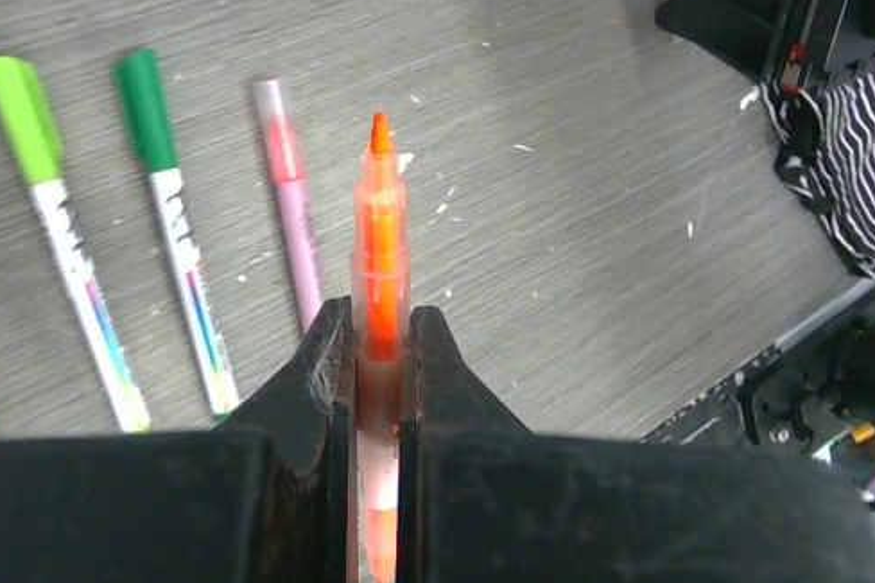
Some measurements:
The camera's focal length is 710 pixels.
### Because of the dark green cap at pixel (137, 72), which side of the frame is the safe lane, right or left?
Right.

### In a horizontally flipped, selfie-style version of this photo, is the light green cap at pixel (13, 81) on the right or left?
Right.

